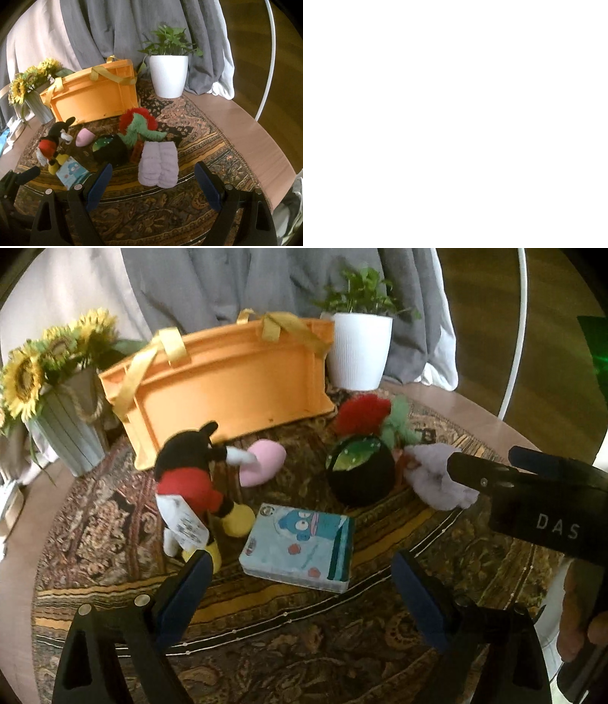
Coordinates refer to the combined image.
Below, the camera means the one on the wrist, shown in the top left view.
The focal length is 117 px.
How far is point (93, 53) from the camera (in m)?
0.370
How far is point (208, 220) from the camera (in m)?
0.115
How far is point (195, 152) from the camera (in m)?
0.215
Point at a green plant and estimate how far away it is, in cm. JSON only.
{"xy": [168, 75], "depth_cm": 34.2}
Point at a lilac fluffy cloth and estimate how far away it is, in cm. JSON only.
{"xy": [159, 164], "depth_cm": 15.5}
